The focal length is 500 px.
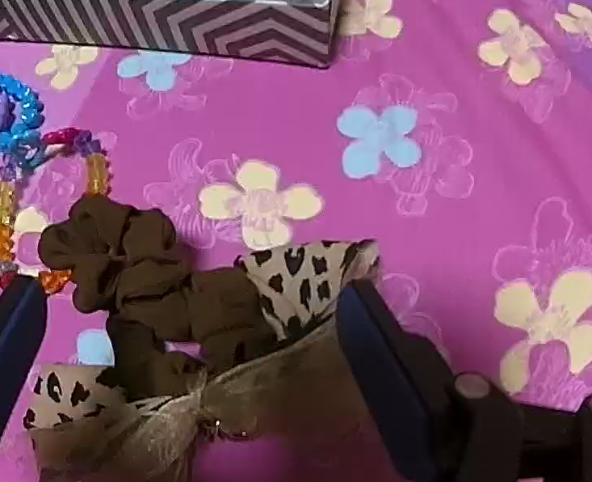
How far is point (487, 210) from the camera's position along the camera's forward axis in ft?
0.606

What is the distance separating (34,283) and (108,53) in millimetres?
177

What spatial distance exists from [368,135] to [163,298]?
10.8 cm

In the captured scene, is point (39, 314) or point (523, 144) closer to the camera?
point (39, 314)

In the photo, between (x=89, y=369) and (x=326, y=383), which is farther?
(x=89, y=369)

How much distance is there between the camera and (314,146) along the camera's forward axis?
7.93 inches

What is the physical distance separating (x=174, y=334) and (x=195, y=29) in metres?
0.140

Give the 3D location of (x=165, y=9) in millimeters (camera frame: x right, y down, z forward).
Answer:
(-57, -104, 200)

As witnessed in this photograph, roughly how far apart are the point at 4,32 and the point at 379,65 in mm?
215

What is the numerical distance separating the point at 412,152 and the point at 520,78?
7.2cm

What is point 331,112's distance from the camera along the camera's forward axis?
0.208 m

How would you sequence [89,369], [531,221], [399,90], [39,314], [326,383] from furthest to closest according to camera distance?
[399,90] > [531,221] > [89,369] > [326,383] > [39,314]

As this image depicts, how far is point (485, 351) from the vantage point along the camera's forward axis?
0.162 metres

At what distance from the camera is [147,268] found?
5.64 inches

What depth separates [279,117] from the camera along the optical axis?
0.685ft

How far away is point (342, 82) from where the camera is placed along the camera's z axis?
215 millimetres

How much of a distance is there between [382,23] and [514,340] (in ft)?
0.528

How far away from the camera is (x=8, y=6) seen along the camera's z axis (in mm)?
209

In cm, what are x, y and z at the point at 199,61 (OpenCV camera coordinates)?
(-4.5, -8.7, 22.6)

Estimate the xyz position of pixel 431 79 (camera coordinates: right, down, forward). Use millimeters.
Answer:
(65, -70, 213)

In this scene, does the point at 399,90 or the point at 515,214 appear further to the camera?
the point at 399,90

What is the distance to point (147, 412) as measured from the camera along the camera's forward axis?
13.4cm

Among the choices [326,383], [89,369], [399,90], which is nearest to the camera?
[326,383]
